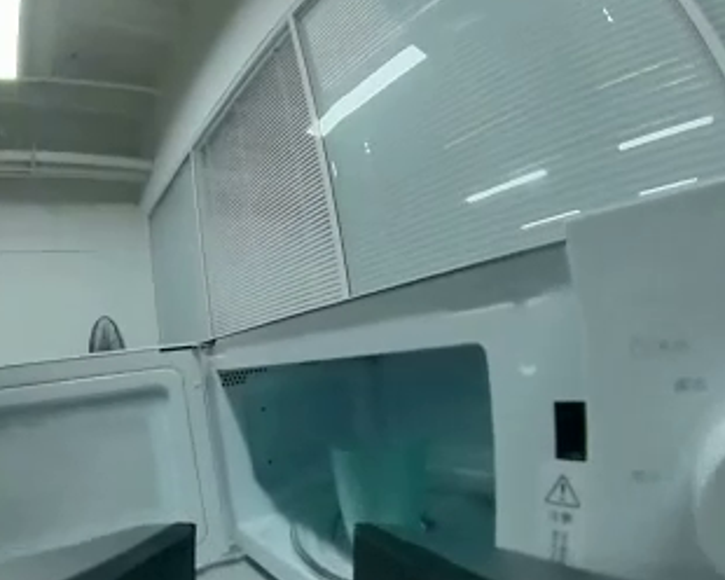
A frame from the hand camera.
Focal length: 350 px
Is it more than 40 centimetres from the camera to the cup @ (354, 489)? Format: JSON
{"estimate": false}
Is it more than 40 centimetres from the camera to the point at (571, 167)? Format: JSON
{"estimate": true}
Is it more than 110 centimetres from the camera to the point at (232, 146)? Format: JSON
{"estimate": true}
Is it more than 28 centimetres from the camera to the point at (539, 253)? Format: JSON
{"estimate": false}
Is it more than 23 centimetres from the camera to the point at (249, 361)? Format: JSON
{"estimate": true}
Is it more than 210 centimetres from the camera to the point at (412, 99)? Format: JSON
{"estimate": false}
